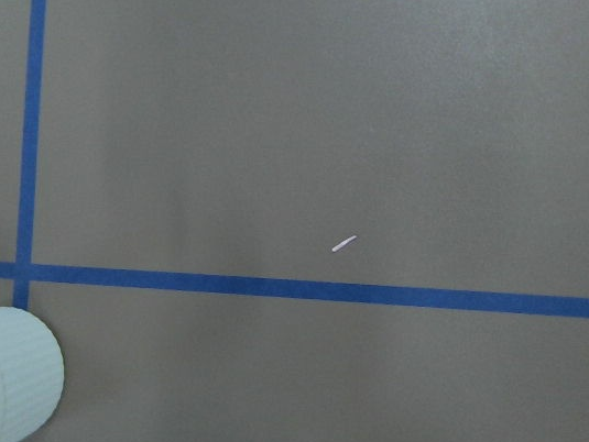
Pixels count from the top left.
Query: Checking: how far is pixel x=575, y=37 from my camera right now?
Result: 26.7 centimeters
Query: Checking: how far is pixel x=94, y=64 from my camera right now?
Result: 29.8 centimeters
Query: Checking: how far is pixel x=313, y=166 from my camera right now?
Result: 28.1 centimeters
Query: Checking: how far is pixel x=111, y=92 from my camera right now?
Result: 29.7 centimeters
Query: Checking: how far is pixel x=385, y=141 from my camera right now?
Result: 27.7 centimeters
Query: Checking: how far is pixel x=531, y=291 from my camera right now?
Result: 26.6 centimeters
Query: dist pixel x=94, y=64 to pixel x=531, y=291?
Result: 27.6 centimeters
